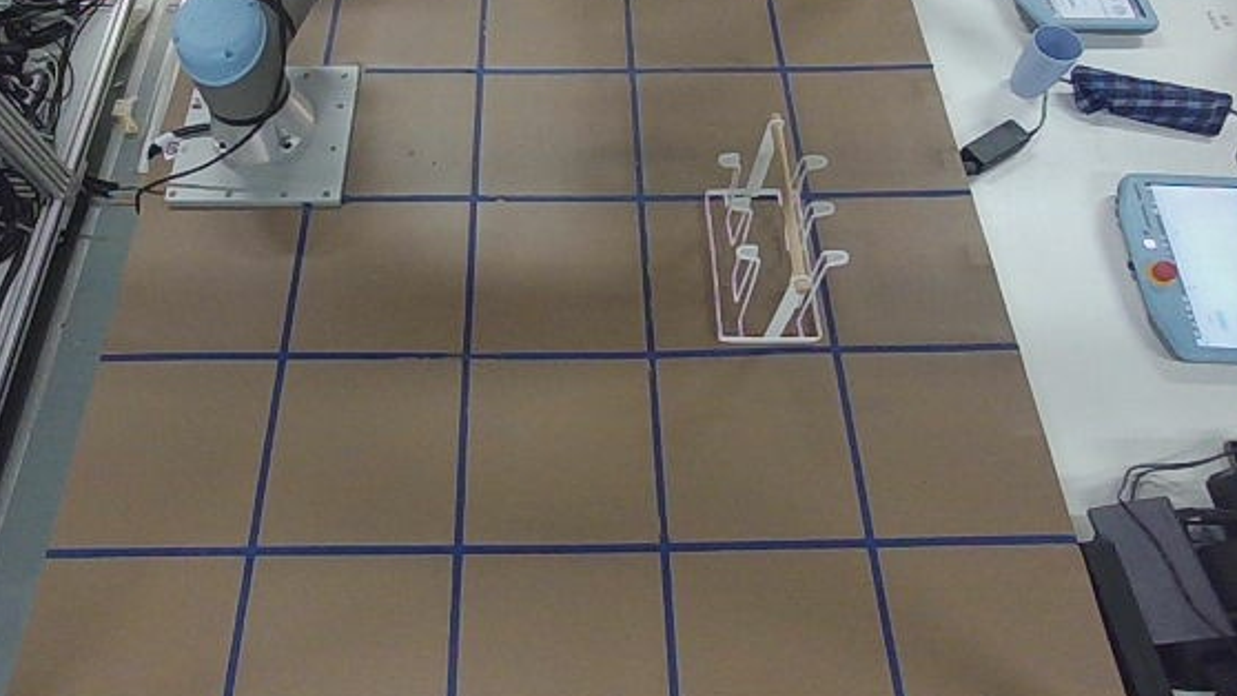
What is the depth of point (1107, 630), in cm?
89.4
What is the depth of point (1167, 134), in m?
1.32
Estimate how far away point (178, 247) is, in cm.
114.8
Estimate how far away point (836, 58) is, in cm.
130.7
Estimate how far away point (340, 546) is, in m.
0.95
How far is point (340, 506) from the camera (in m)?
0.97
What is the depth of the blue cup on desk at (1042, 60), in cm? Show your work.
Actual size ≈ 12.7 cm
Edges: (1016, 92), (1069, 29)
Size in pixels = √((1069 - 1016)² + (92 - 29)²) = 82 px
Focal length ≈ 820 px
Depth = focal length × actual size / size in pixels = 820 × 12.7 / 82 = 127.0 cm
